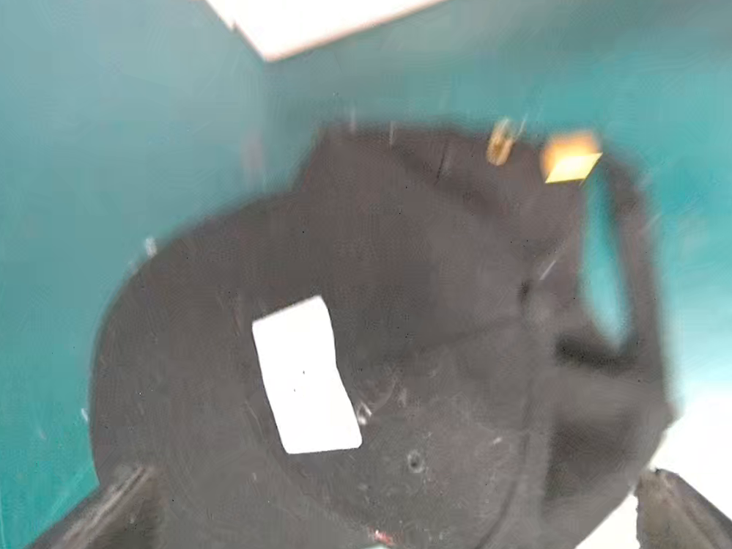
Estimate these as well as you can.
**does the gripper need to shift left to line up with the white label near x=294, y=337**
yes

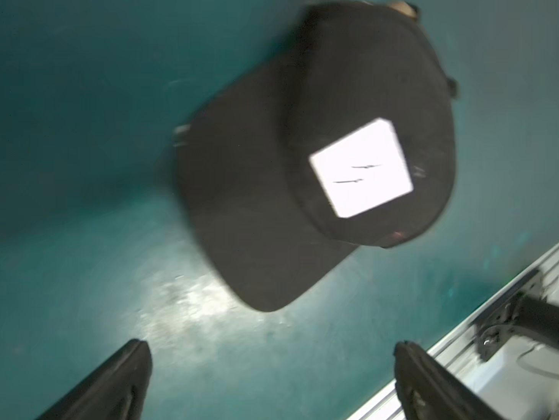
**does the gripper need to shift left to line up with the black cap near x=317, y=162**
no

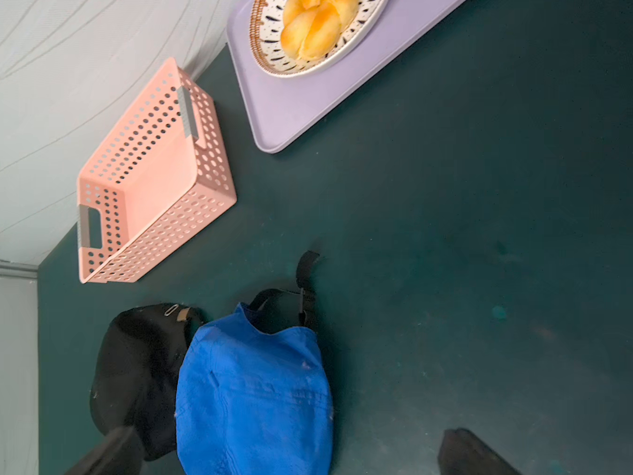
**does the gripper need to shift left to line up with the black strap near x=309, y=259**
no

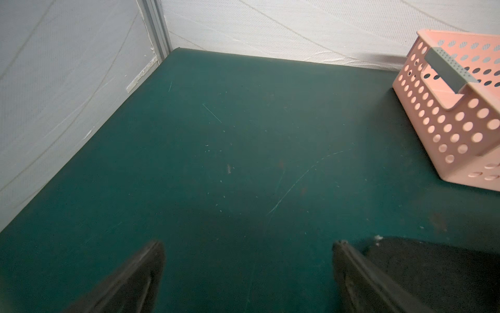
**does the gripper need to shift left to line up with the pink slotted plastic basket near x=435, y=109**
no

